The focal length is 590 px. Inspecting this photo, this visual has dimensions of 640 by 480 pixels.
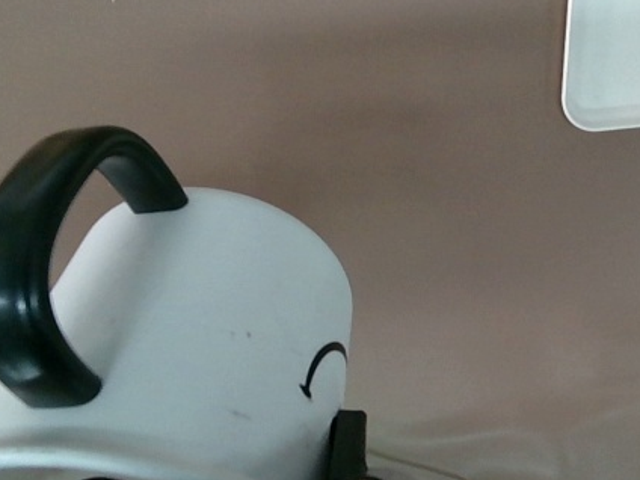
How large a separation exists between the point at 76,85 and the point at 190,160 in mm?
111

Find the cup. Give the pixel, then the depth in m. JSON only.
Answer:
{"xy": [162, 353], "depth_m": 0.133}

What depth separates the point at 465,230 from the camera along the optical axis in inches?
22.10

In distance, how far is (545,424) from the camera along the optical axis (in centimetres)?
70.2

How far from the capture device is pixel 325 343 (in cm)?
16.1

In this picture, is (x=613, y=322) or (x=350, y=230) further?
(x=613, y=322)

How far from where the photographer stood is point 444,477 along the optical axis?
0.757m

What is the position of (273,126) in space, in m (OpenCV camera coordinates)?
(-0.040, -0.100, 0.513)

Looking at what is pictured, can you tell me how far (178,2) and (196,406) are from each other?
40.9cm

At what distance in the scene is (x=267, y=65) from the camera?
19.10 inches

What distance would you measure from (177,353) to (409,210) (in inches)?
17.25

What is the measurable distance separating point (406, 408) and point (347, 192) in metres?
0.294

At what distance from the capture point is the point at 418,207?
550 millimetres

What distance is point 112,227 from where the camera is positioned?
0.157 metres

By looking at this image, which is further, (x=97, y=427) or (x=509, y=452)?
(x=509, y=452)

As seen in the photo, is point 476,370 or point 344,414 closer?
point 344,414

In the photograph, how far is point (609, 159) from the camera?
51.8cm

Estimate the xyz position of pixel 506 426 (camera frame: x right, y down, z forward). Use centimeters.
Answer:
(22.8, 22.8, 70.3)
